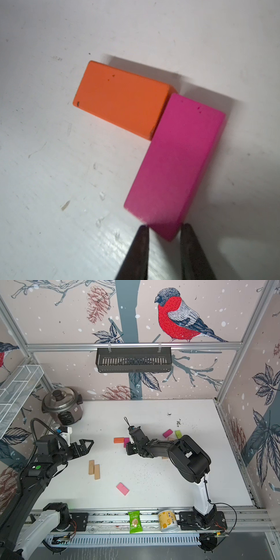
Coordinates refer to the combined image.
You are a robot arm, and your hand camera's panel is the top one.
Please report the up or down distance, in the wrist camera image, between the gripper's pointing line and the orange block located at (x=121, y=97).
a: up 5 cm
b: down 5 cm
a

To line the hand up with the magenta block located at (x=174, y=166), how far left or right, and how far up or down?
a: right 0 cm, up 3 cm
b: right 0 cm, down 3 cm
a

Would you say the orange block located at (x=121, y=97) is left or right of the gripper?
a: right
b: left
b

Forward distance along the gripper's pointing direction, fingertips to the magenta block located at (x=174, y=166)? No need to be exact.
1 cm

